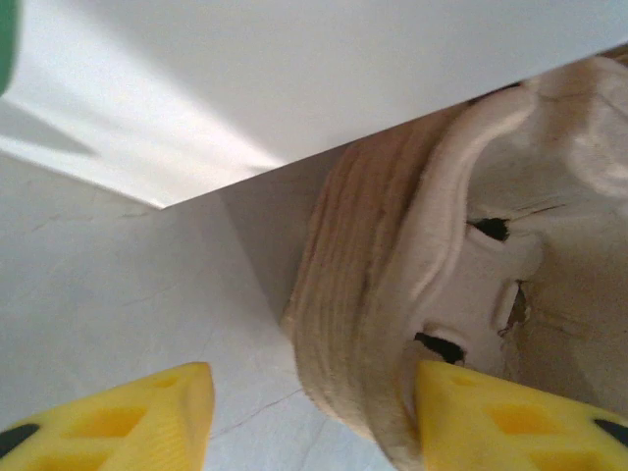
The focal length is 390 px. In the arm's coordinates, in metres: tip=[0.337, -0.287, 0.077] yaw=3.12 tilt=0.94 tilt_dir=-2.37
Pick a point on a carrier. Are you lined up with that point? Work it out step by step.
Carrier: at (392, 325)
Spot straight below the gripper: (198, 358)
Offset right in the image ≈ 0.007 m
Offset up in the image ≈ 0.014 m
Image right, in the arm's axes = (cos(yaw), sin(yaw)) = (cos(3.12), sin(3.12)) = (-1.000, 0.022)
Image up, in the arm's axes = (-sin(yaw), cos(yaw)) = (-0.022, -1.000)
Move = offset right × image right + offset up × image up = 0.007 × (-1.000, 0.022) + 0.014 × (-0.022, -1.000) = (-0.007, -0.014) m
New position = tip + move = (0.337, -0.287) + (-0.007, -0.014) = (0.330, -0.301) m
Distance to move = √((-0.007)² + (-0.014)²) = 0.016 m
Lined up (within 0.02 m)? 0.016 < 0.02, so yes
